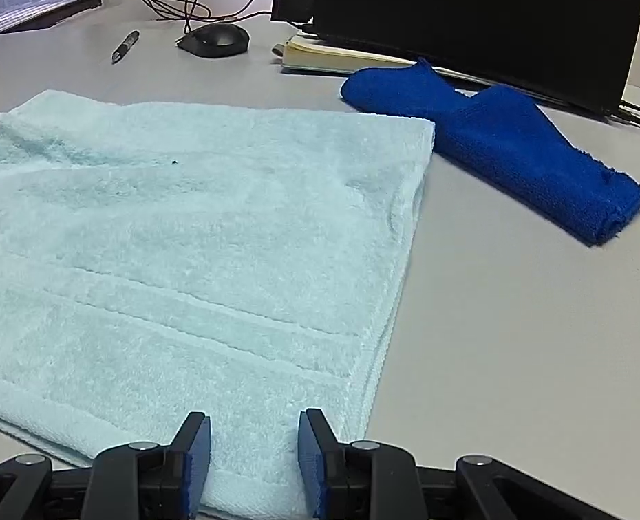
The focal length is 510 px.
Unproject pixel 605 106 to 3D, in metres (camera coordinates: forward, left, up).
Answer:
(0.425, -0.277, 0.150)

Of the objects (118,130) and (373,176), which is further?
(118,130)

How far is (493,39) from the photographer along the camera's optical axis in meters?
0.431

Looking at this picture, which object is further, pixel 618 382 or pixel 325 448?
pixel 618 382

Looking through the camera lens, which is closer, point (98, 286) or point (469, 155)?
point (98, 286)

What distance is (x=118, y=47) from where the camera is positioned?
22.41 inches

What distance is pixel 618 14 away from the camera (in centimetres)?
37.2

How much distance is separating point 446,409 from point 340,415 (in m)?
0.049

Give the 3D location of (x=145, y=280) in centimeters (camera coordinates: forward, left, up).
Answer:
(21.4, 7.5, -0.8)

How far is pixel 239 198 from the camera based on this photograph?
271 mm

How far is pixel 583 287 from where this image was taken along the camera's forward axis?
24.2cm

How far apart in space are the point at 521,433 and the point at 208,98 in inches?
14.67

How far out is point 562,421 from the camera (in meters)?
0.179

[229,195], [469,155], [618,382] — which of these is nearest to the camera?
[618,382]

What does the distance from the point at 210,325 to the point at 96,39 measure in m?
0.661

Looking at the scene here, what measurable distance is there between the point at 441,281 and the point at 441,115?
14.9 centimetres

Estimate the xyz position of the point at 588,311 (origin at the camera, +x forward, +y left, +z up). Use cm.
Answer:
(22.8, -13.2, -2.2)

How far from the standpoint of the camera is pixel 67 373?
163 millimetres

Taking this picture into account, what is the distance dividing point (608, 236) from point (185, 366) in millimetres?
255

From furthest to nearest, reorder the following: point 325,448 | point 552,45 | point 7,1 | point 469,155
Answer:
point 7,1, point 552,45, point 469,155, point 325,448

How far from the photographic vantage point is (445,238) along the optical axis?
27.0cm

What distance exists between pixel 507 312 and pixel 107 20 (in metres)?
1.874

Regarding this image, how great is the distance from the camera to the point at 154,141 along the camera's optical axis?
0.327 m
